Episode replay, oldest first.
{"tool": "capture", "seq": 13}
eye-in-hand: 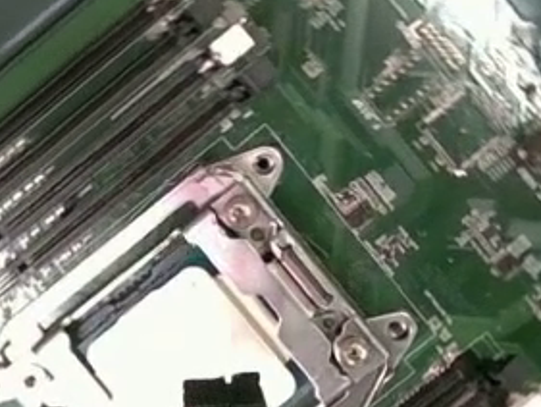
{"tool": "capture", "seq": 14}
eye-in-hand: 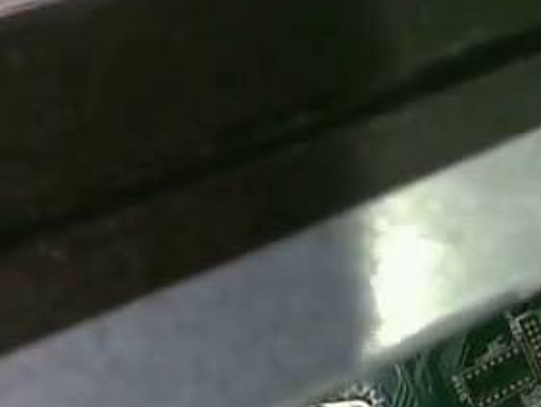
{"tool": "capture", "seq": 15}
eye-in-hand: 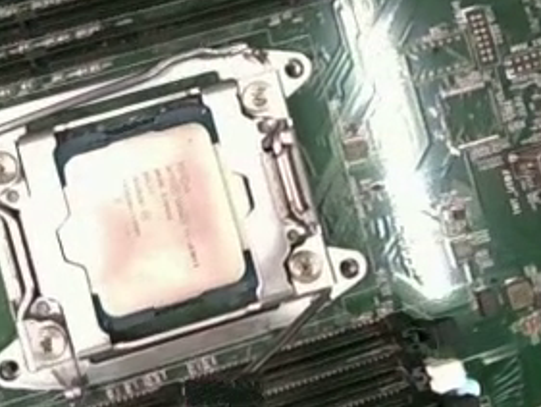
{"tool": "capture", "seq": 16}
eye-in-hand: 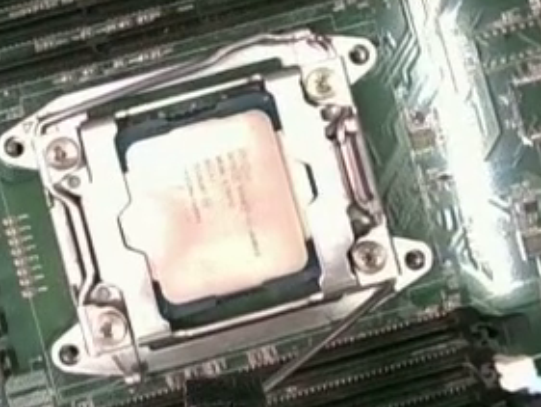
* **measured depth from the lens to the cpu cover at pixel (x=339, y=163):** 20.0 centimetres
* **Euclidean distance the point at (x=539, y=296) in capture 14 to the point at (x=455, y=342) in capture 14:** 2.8 centimetres
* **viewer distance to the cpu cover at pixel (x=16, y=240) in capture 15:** 19.2 centimetres
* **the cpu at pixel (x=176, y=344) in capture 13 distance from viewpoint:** 19.8 centimetres
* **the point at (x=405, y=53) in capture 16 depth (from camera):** 20.7 centimetres
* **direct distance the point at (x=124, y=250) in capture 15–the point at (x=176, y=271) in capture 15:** 1.4 centimetres
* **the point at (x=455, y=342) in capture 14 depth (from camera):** 20.4 centimetres
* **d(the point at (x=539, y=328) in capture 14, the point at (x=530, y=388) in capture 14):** 1.5 centimetres
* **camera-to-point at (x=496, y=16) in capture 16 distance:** 20.9 centimetres
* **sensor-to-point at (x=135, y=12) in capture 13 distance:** 18.8 centimetres
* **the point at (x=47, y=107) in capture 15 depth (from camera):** 19.2 centimetres
